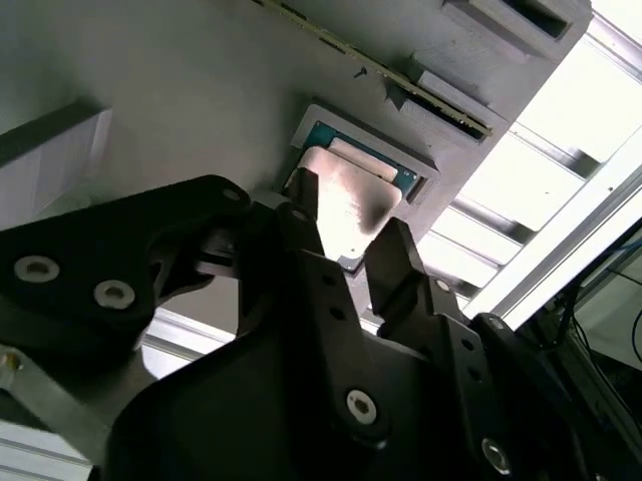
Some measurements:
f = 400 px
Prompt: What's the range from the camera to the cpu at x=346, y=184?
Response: about 15.4 cm

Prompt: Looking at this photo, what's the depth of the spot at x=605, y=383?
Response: about 94.4 cm

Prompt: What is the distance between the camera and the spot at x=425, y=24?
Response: about 13.7 cm

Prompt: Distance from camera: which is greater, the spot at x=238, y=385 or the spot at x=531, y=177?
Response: the spot at x=531, y=177

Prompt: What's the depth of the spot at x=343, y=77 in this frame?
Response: about 14.8 cm

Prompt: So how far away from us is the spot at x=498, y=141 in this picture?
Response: about 15.9 cm

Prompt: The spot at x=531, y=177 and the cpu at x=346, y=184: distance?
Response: about 8.6 cm

